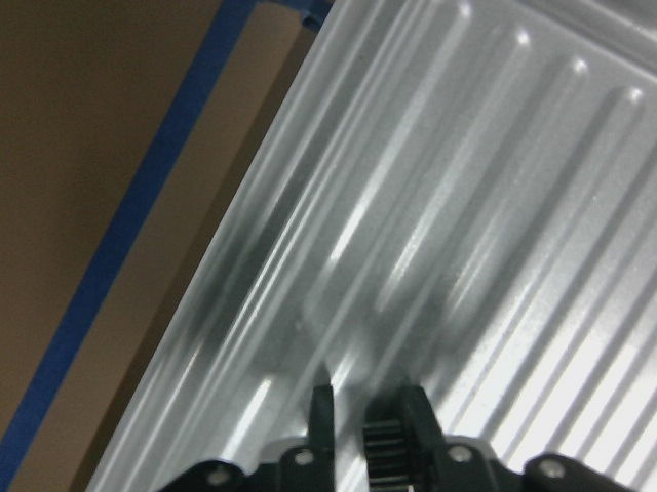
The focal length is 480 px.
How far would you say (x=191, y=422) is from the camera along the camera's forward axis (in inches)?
6.30

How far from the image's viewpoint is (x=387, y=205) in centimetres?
15.2

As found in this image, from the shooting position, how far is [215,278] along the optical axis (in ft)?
0.515

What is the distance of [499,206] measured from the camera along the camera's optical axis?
15.0cm

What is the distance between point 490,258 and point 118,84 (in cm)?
13.3

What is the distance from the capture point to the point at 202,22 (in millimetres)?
153

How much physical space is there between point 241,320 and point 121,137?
0.237 feet

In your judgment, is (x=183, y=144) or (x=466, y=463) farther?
(x=183, y=144)

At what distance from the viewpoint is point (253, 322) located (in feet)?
0.513

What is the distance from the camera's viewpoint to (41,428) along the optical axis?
16.6 cm

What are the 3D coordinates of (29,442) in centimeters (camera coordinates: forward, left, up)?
(16.7, 10.6, -6.9)

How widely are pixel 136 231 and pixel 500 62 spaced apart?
0.129m

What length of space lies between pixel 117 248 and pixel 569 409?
15.8 centimetres

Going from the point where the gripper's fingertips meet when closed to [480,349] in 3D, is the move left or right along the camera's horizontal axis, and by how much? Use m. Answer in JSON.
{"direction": "right", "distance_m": 0.037}

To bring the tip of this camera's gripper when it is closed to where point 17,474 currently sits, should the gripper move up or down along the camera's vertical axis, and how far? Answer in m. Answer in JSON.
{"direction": "down", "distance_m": 0.023}

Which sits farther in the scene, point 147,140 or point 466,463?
point 147,140

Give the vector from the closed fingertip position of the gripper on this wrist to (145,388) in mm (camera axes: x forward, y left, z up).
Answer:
(1, 75, 10)

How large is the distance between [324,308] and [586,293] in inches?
3.28

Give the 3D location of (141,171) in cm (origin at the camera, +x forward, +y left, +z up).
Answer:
(15.8, 6.2, 2.5)

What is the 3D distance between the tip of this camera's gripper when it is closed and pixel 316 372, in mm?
24

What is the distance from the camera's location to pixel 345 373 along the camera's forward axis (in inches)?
6.17

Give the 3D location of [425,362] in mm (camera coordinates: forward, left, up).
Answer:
(155, -31, -37)

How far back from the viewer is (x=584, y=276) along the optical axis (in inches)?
5.92
